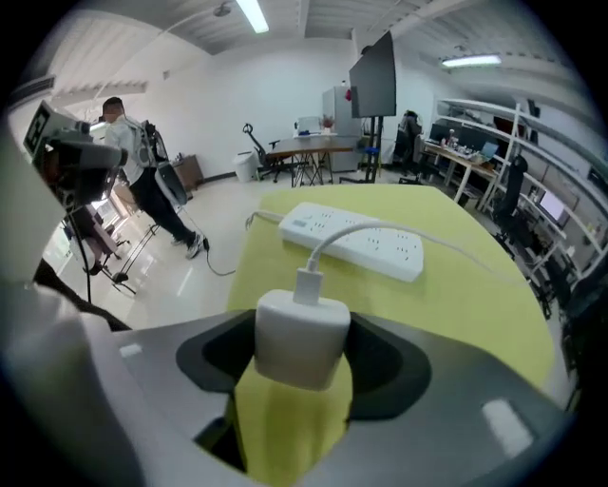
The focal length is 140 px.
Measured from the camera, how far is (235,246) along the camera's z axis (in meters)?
1.41

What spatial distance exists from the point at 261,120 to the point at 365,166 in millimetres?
2281

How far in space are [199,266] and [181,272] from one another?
0.23 metres

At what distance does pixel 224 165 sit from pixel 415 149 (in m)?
3.56

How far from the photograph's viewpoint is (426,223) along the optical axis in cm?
25.0

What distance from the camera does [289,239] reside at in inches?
9.10

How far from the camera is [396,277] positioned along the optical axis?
165 millimetres

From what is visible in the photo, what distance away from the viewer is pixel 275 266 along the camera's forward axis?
0.20 metres

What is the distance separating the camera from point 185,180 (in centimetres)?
247.5

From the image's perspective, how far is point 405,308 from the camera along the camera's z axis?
5.58 inches

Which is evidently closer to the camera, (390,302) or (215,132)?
(390,302)

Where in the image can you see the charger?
[301, 339]

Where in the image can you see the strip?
[355,234]

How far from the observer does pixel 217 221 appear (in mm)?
1768

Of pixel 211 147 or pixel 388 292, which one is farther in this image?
pixel 211 147

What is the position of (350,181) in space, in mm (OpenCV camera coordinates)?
(724, -939, 2077)

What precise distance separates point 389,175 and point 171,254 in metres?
3.71

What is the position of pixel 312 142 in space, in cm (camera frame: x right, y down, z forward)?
(7.8, -91.2, 116.1)

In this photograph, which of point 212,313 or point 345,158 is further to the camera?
point 345,158
